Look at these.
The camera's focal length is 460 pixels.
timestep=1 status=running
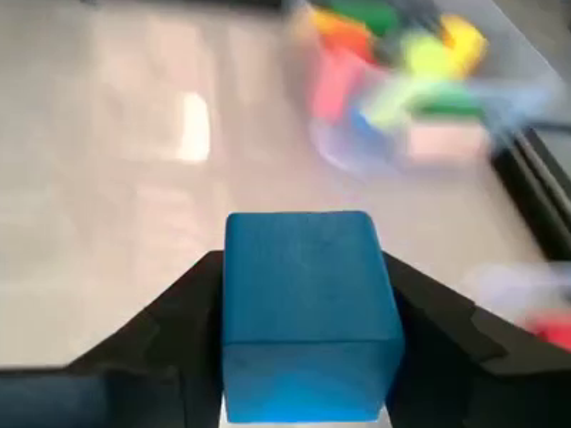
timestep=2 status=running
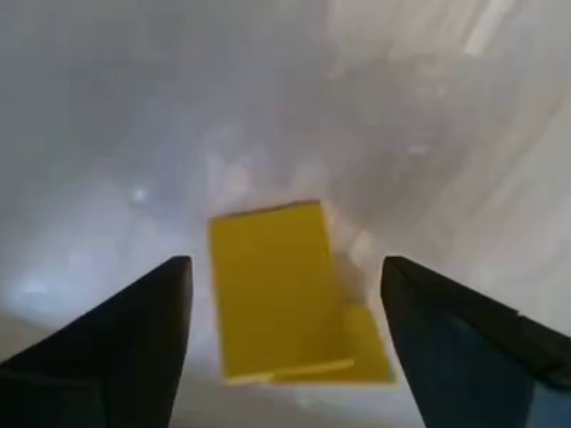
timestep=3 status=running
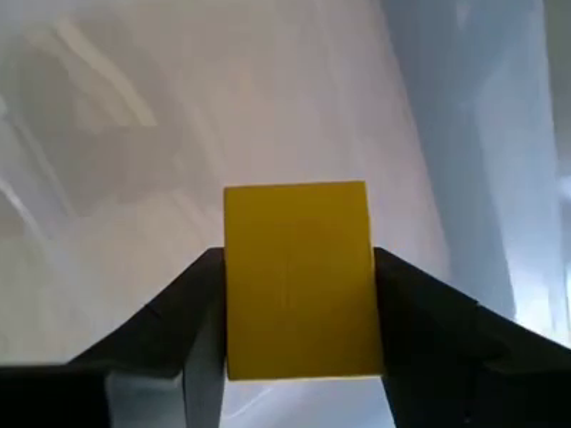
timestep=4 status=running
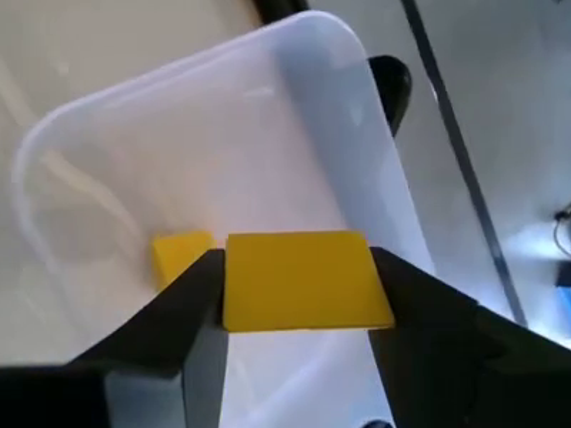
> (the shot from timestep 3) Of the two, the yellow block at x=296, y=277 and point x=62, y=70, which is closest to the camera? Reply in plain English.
The nearer one is the yellow block at x=296, y=277.
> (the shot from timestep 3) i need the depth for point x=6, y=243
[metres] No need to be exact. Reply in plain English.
The depth is 0.15 metres.
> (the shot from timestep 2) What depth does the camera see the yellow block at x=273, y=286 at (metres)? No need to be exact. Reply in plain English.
0.11 metres, roughly.
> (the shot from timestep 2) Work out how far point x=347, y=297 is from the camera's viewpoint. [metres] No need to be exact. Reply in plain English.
0.14 metres or so.
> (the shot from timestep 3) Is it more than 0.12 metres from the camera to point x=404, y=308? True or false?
False.
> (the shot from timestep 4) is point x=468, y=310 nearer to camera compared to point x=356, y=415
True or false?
True.
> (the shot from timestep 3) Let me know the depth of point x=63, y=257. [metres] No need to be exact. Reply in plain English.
About 0.16 metres.
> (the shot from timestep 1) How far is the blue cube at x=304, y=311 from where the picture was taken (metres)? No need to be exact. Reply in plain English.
0.08 metres.
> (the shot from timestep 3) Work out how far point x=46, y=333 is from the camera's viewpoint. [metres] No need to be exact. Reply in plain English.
I'd say 0.16 metres.
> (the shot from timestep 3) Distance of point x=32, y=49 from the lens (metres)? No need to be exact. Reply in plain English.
0.14 metres from the camera.
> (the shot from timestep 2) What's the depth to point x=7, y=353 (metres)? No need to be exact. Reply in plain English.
Roughly 0.14 metres.
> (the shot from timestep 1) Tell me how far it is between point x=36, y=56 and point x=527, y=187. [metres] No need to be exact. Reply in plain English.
About 0.36 metres.
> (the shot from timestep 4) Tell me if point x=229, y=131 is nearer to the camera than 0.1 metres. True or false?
False.
